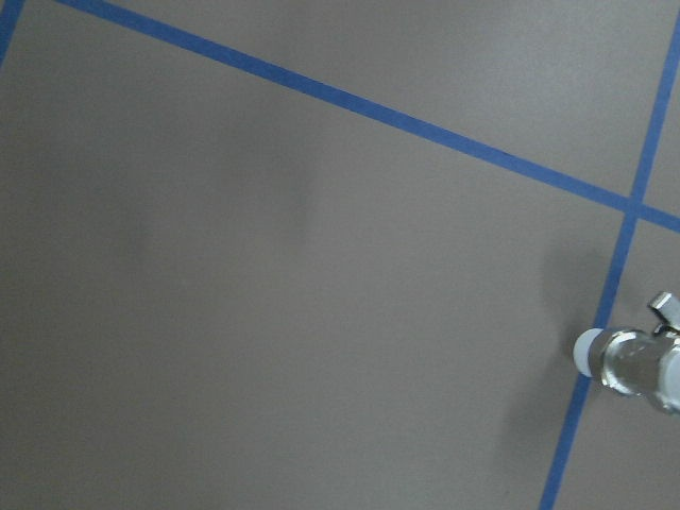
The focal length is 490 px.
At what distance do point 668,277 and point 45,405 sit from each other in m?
0.404

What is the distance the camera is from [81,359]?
0.949 ft

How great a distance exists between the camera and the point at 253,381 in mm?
301

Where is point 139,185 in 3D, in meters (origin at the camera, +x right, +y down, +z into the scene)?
(-0.119, -0.042, 0.293)

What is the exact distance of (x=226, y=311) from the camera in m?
0.299

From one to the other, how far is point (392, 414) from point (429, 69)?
0.220 meters

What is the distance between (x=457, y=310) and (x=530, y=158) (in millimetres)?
110

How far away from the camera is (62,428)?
0.288 meters

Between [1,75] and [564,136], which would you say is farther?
[564,136]

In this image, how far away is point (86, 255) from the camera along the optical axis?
290mm

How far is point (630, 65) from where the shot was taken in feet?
1.081

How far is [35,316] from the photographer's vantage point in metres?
0.286

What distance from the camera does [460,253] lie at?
12.44 inches

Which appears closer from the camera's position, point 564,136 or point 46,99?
point 46,99

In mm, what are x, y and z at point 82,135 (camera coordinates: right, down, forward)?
(-151, -71, 289)

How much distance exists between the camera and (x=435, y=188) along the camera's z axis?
314mm

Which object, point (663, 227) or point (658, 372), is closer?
point (658, 372)

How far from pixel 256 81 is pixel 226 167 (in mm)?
56

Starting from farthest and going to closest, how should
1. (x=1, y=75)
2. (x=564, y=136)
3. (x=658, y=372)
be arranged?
(x=564, y=136) > (x=1, y=75) > (x=658, y=372)

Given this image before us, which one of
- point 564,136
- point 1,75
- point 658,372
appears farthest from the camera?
point 564,136

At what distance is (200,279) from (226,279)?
0.016 m

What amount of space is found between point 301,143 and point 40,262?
168 millimetres

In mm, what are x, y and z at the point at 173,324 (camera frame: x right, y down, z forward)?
(-100, 41, 295)
